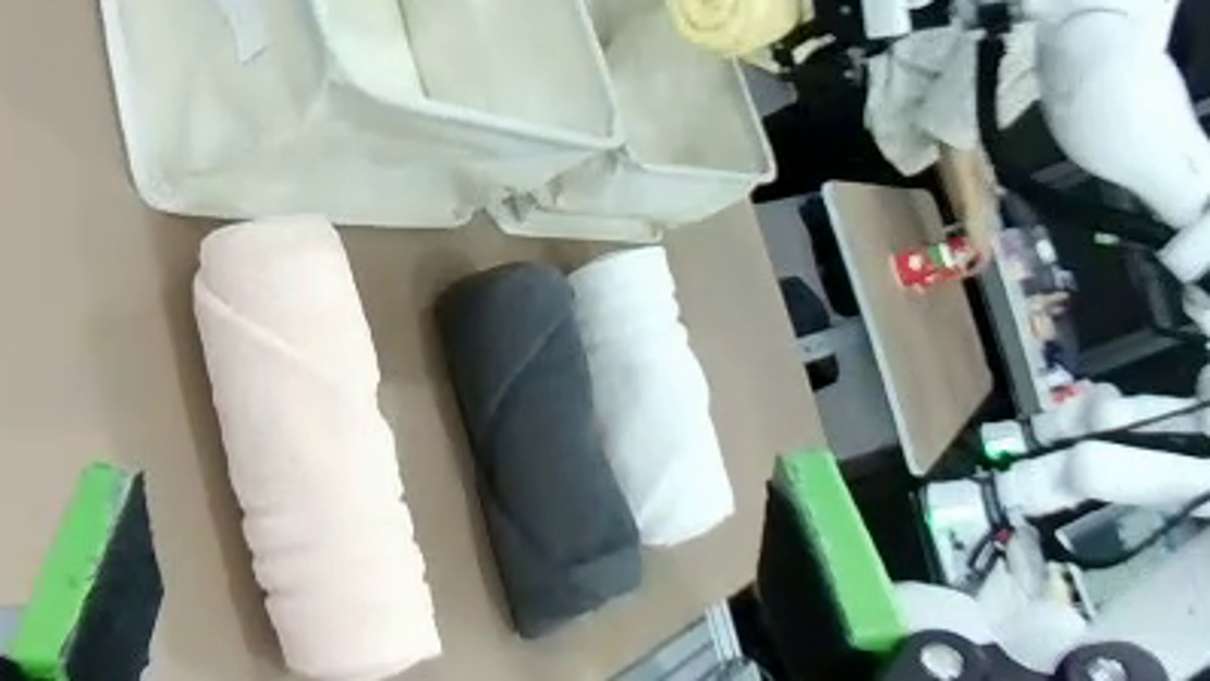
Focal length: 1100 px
The distance between the lens and the pale pink towel at (281, 317) is 49cm.
The dark grey towel at (551, 500) is approximately 7cm in width.
The span of the dark grey towel at (551, 500) along its longest direction is 21cm.
The distance separating the dark grey towel at (551, 500) and the pale pink towel at (281, 317) is roughly 22cm.
